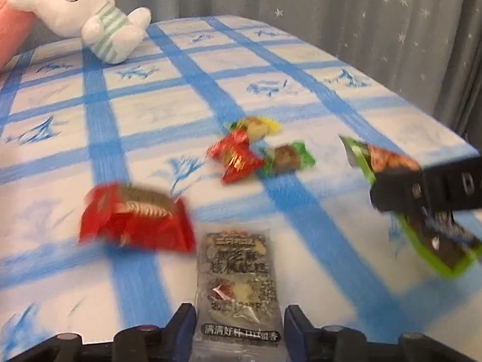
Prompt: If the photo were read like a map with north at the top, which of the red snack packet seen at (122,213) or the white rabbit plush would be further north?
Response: The white rabbit plush.

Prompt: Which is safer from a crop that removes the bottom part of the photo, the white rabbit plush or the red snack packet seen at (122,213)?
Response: The white rabbit plush.

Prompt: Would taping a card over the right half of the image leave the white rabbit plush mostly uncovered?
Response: Yes.

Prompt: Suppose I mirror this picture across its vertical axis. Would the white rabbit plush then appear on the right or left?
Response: Right.

